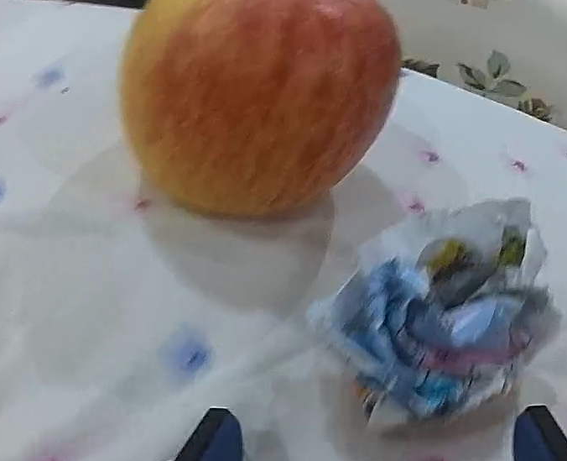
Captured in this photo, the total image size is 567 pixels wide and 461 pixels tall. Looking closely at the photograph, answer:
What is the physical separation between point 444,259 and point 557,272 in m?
0.09

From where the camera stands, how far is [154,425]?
12.2 centimetres

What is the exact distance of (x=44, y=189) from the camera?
0.17 m

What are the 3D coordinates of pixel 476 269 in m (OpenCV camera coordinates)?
(0.051, 0.010, 0.129)

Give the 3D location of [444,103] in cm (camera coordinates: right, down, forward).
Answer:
(8.5, -7.0, 26.4)

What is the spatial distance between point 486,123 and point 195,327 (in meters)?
0.20

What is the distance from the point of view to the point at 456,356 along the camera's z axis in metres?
0.12

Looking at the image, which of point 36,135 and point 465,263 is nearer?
point 465,263

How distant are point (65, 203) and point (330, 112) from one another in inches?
3.75

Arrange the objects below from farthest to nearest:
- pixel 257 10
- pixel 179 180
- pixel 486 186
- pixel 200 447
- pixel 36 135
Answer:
pixel 486 186 > pixel 36 135 > pixel 179 180 > pixel 257 10 > pixel 200 447

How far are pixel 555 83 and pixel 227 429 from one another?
81.5 centimetres

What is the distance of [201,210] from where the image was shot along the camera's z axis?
0.575ft

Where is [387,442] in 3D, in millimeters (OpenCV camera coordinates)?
(27, 57, 130)

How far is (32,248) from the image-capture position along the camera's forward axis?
0.15m

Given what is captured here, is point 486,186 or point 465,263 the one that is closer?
point 465,263

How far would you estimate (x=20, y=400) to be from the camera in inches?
4.67

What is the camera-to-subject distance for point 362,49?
13.5 centimetres

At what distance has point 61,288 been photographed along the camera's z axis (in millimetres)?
145

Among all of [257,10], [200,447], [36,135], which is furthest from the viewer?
[36,135]

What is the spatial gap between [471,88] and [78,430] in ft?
2.72

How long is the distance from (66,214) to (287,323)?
0.08m

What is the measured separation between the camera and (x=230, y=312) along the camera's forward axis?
0.15 meters
